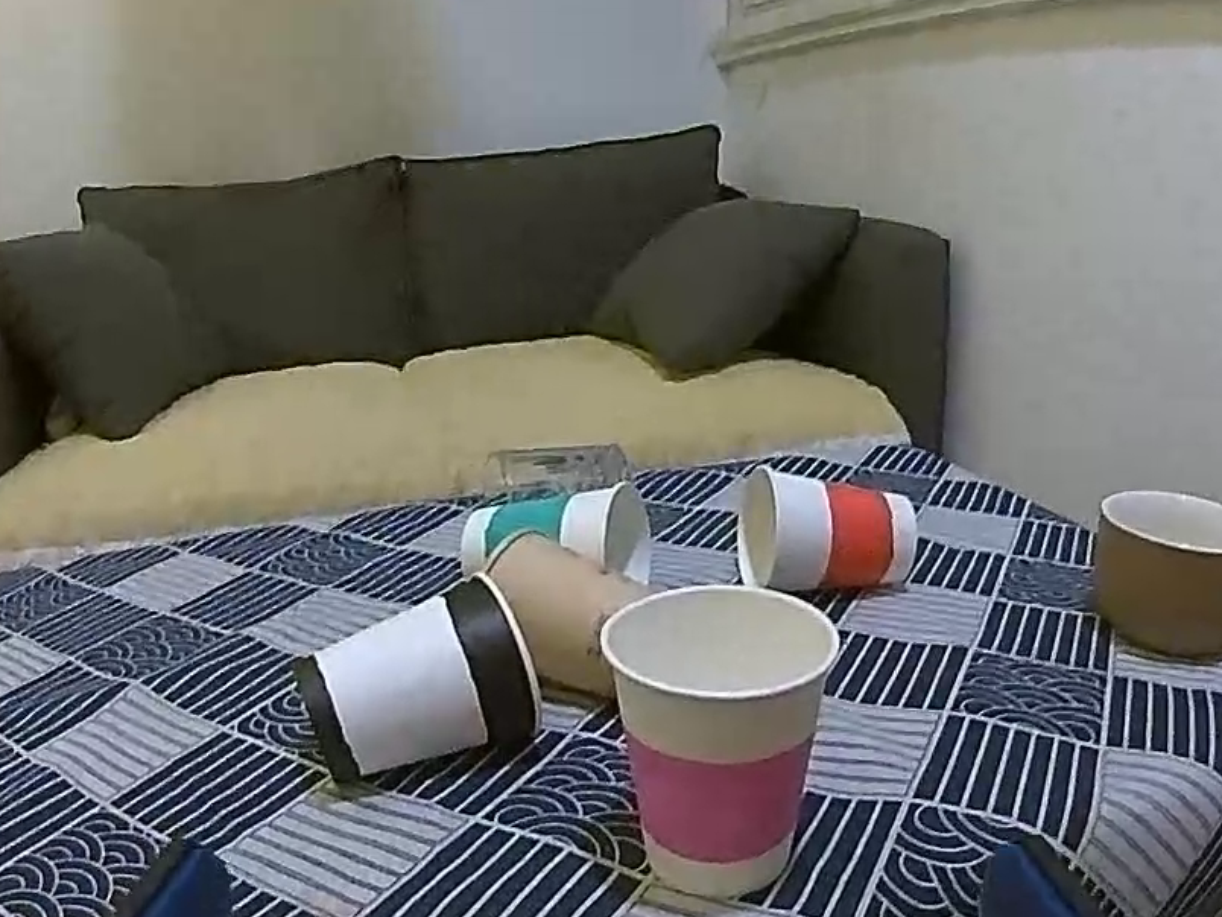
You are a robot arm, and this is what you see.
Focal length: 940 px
deeper object, the brown cup at (1177,561) vs the pink-banded paper cup at (771,650) = brown cup
width of the pink-banded paper cup at (771,650) (millimeters) = 60
line length the pink-banded paper cup at (771,650) to the brown cup at (1177,561) (millimeters) = 259
